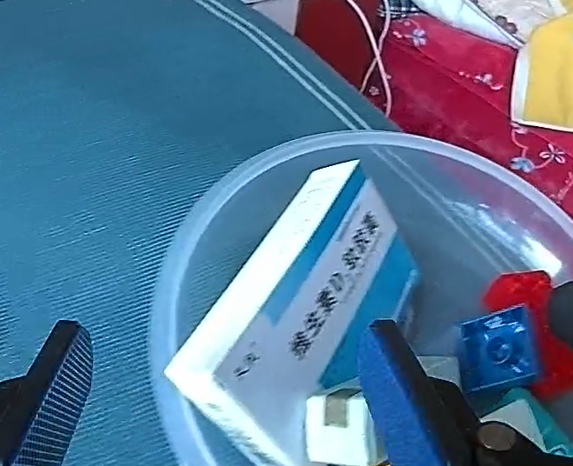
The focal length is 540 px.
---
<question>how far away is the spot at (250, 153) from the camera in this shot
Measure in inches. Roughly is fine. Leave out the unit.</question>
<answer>12</answer>
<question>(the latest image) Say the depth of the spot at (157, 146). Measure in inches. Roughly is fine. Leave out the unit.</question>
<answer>12</answer>
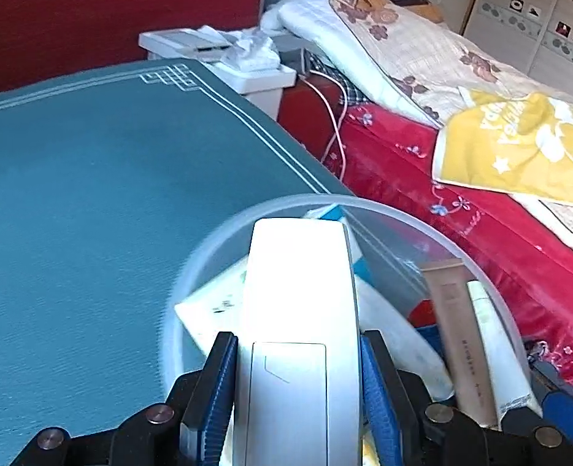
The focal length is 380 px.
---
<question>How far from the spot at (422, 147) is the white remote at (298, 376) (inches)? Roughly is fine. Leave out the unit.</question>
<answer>50</answer>
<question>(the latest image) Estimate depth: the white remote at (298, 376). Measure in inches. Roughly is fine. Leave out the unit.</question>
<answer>4</answer>
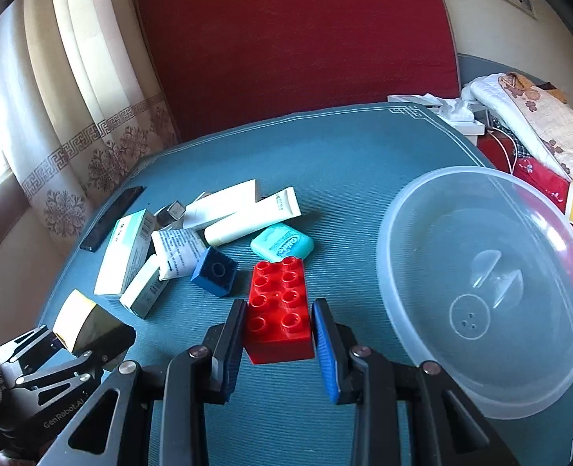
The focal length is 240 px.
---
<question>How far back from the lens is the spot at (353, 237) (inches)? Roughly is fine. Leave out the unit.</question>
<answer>8</answer>
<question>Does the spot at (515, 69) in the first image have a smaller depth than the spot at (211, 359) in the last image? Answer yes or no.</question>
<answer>no</answer>
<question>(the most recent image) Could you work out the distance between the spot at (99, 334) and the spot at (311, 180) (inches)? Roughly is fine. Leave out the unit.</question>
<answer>11</answer>
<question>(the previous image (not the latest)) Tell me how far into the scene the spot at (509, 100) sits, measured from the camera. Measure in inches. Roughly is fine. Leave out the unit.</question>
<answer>48</answer>
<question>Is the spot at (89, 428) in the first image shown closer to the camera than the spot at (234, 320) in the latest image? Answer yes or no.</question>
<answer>no</answer>
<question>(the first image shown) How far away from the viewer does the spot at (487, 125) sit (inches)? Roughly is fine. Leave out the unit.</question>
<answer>49</answer>
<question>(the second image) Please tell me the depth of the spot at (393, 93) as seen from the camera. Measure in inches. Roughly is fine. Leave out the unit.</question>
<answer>51</answer>
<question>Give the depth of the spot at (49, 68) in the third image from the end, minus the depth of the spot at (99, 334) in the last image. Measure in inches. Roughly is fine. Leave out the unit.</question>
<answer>9</answer>
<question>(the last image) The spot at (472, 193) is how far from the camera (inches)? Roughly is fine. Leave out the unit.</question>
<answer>7</answer>
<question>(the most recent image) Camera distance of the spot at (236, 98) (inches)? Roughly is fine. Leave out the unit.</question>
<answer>42</answer>
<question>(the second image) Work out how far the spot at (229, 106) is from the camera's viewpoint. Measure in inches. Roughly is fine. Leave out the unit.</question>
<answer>17</answer>
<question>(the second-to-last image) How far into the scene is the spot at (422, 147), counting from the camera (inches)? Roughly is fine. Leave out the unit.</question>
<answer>48</answer>
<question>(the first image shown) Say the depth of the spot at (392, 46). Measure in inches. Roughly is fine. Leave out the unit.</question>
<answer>52</answer>
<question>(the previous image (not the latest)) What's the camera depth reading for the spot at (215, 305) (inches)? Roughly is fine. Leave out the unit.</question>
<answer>6</answer>
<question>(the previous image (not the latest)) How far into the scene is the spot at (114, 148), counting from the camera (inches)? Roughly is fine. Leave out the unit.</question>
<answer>13</answer>
